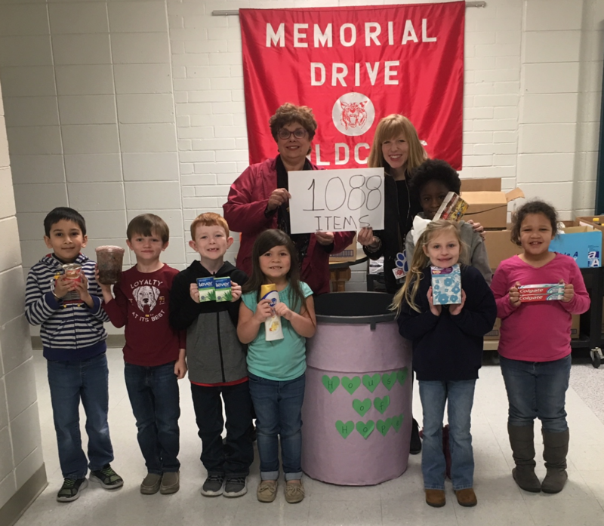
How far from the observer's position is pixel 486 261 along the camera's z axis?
2.23m

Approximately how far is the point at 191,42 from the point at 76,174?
1353 millimetres

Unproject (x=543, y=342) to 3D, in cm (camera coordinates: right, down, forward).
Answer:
(94, 31, 217)

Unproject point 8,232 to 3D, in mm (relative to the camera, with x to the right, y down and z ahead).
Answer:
(-1173, -124, 2238)

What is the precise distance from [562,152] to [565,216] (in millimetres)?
490

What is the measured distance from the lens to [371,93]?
13.8ft

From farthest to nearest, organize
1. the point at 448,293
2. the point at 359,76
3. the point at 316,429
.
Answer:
the point at 359,76 → the point at 316,429 → the point at 448,293

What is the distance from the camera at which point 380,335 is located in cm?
225

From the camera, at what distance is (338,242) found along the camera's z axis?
249 cm

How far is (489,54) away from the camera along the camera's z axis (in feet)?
13.7

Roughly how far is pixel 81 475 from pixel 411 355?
151 cm

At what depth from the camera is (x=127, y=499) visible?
235cm

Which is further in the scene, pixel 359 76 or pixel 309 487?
pixel 359 76

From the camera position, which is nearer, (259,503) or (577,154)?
(259,503)

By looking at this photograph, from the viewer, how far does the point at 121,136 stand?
432 cm

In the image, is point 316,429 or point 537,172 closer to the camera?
point 316,429

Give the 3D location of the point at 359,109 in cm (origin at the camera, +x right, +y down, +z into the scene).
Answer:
(43, -116, 423)

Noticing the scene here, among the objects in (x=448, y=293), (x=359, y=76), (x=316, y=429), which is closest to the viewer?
(x=448, y=293)

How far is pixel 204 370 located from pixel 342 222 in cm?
83

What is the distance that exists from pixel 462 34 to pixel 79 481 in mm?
3774

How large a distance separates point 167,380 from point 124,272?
0.48 m

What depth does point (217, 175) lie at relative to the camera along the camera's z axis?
4379 mm

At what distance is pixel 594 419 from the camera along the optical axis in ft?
9.66
